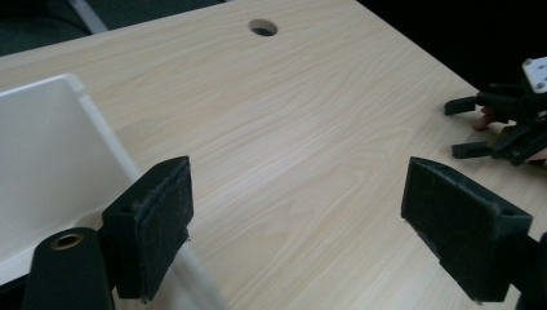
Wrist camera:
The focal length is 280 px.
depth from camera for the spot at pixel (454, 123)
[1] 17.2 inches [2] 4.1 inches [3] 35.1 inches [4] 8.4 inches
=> 1
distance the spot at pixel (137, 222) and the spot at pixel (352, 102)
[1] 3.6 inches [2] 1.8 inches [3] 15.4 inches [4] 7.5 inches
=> 3
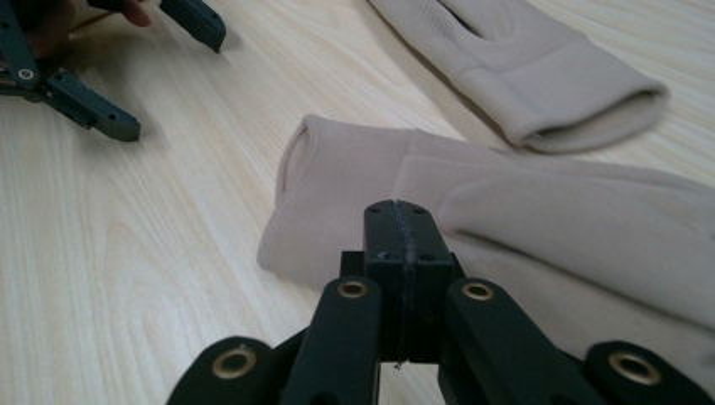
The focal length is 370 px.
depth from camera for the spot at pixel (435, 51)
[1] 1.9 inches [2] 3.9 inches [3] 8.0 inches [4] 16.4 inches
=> 3
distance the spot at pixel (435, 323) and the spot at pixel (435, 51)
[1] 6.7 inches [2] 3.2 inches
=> 1
